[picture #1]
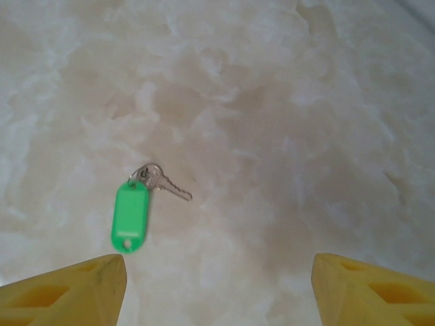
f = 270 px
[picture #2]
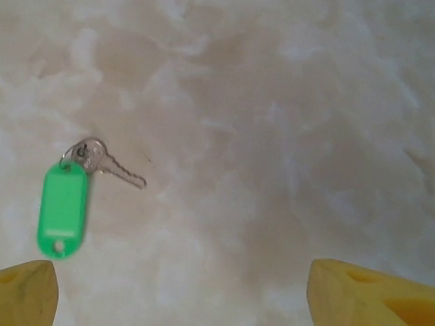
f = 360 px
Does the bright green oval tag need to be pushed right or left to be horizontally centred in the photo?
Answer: right
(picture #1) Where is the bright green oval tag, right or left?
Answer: left
